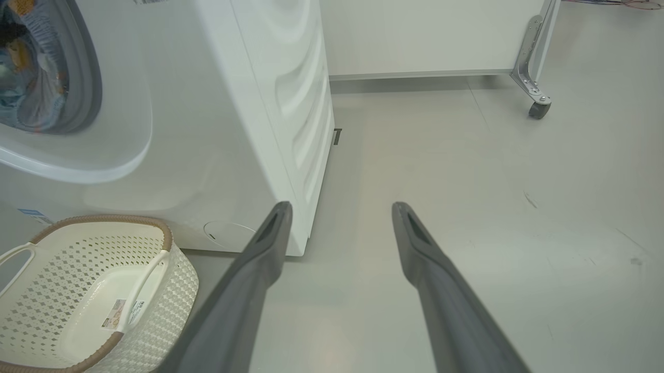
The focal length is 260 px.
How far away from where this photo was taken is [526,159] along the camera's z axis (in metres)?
0.58

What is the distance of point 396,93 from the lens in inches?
32.88

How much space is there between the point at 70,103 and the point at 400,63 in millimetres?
762

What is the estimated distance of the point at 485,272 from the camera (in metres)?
0.41

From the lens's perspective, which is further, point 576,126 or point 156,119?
point 576,126

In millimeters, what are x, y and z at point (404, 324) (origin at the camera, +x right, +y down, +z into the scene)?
(109, 205, 375)

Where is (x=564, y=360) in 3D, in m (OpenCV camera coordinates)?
(0.307, 0.232, 0.319)

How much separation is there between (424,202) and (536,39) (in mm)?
578

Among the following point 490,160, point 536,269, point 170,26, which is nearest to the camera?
point 170,26

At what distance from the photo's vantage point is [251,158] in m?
0.27

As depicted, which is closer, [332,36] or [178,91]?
[178,91]

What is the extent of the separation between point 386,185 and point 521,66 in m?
0.57

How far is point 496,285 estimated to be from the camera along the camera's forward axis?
39.9 cm

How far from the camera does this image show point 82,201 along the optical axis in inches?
15.49

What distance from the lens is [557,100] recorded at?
72.6 cm

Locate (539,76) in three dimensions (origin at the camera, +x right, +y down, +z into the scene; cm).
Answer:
(68.7, -35.8, 82.3)

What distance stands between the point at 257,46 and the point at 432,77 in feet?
2.55

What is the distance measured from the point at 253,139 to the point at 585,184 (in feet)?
2.15

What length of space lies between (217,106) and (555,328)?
51.3 centimetres

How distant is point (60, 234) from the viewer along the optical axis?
0.41 m

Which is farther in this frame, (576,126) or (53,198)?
(576,126)

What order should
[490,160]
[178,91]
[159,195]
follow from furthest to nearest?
[490,160] > [159,195] > [178,91]

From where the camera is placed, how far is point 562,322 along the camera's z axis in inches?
13.83
